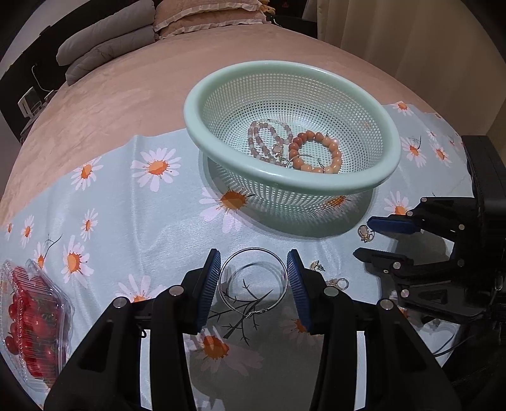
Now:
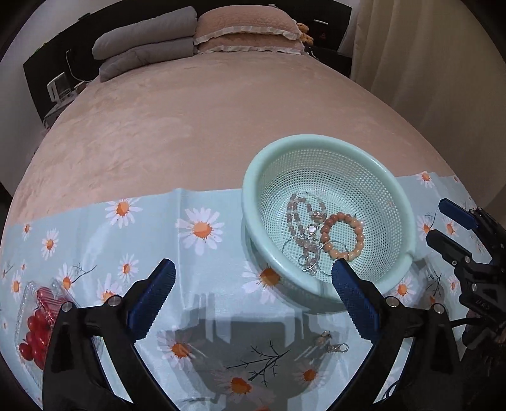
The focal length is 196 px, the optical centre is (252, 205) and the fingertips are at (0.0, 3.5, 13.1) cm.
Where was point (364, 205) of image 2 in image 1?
[338, 128]
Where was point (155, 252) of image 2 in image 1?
[113, 200]
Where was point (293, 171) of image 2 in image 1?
[252, 103]
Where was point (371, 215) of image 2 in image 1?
[347, 137]
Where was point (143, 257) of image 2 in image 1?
[102, 209]
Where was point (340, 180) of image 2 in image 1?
[306, 107]
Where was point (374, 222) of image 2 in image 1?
[351, 144]
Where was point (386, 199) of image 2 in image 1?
[362, 119]
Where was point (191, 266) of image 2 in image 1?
[146, 204]
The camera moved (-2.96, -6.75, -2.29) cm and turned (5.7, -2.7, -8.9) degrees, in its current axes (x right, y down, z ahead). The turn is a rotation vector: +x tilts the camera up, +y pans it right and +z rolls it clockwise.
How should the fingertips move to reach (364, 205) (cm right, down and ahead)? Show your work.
Same point in image 1: (338, 128)
Lens distortion: too large to triangulate
Estimated depth ≈ 25.5 cm
Right of the camera ≈ 16.5 cm
Down from the camera ≈ 0.0 cm
From the fingertips = (right, down, depth) - fingertips = (16.5, 0.0, 25.5) - (0.0, 3.5, 13.1) = (16.5, -3.5, 12.4) cm
Between the fingers? no
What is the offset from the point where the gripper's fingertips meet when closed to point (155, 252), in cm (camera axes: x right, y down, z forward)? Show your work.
Same point in image 1: (113, 200)
Lens distortion: too large to triangulate
Estimated depth ≈ 20.8 cm
Right of the camera ≈ -11.5 cm
Down from the camera ≈ 5.5 cm
From the fingertips = (right, down, depth) - fingertips = (-11.5, 5.5, 20.8) - (0.0, 3.5, 13.1) = (-11.5, 2.0, 7.7) cm
Between the fingers? no
